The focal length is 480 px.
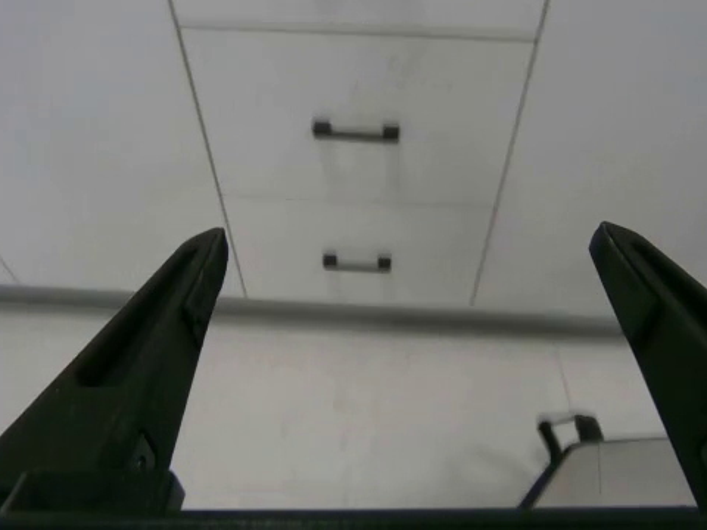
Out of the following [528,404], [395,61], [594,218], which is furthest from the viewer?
[528,404]

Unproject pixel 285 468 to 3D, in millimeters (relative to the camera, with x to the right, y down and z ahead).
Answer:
(-102, 306, 718)

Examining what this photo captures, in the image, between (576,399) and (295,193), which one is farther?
(576,399)

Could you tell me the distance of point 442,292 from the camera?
2.473ft

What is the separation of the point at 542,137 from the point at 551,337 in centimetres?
42.7

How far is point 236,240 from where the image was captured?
722mm

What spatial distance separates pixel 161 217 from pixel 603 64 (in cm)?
59.5

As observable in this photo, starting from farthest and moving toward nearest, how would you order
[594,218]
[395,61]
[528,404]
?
[528,404] > [594,218] > [395,61]

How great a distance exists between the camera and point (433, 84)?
0.53 metres

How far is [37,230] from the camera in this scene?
2.455ft

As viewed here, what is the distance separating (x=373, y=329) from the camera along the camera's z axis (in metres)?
0.88

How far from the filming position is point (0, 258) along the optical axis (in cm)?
80.0

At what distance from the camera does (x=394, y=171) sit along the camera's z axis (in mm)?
612

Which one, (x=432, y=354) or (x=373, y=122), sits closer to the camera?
(x=373, y=122)

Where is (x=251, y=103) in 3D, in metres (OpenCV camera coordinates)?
(-0.119, -0.188, 0.570)

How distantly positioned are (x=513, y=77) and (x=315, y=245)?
0.35m

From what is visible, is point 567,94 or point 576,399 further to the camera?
point 576,399

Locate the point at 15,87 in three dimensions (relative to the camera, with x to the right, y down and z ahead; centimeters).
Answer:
(-39.9, -21.0, 58.9)

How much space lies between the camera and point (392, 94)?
0.55 metres

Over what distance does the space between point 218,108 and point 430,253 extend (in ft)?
1.13

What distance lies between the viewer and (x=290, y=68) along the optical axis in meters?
0.54

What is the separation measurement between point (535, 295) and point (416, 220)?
0.24 metres

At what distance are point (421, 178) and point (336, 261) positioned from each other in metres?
0.19
